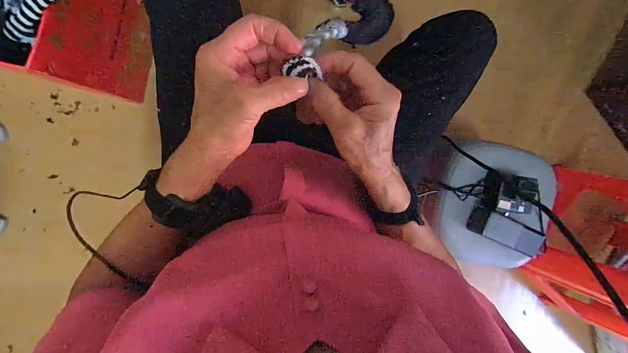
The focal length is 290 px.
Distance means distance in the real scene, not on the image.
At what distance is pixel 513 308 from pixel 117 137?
1.40m

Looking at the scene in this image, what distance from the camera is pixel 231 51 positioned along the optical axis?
0.22 metres

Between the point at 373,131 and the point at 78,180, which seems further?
the point at 78,180

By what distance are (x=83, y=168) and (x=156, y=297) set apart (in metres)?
0.83

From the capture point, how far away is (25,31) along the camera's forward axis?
17.52 inches

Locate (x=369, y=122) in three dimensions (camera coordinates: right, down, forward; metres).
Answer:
(0.047, -0.046, 0.242)

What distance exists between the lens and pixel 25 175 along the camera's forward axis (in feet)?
2.60

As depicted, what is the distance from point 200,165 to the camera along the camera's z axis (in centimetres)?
23.6

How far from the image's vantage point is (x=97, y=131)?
80.0 cm

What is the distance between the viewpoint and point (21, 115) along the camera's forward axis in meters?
0.77

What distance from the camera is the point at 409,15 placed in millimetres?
813

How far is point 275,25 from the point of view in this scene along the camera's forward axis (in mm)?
220

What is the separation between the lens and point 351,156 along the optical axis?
0.25 m

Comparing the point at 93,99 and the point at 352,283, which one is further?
the point at 93,99

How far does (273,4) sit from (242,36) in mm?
642

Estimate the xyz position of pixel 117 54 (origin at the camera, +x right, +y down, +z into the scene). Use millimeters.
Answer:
(-420, -260, 616)

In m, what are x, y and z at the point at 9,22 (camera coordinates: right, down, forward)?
(-0.464, -0.234, 0.438)

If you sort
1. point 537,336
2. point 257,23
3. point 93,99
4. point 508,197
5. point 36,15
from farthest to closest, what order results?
point 537,336 → point 93,99 → point 508,197 → point 36,15 → point 257,23

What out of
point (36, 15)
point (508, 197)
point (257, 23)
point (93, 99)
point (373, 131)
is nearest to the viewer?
point (257, 23)

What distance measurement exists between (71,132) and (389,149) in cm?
91.8

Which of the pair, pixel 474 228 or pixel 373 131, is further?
pixel 474 228

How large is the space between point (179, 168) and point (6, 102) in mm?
903

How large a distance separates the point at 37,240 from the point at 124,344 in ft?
3.15
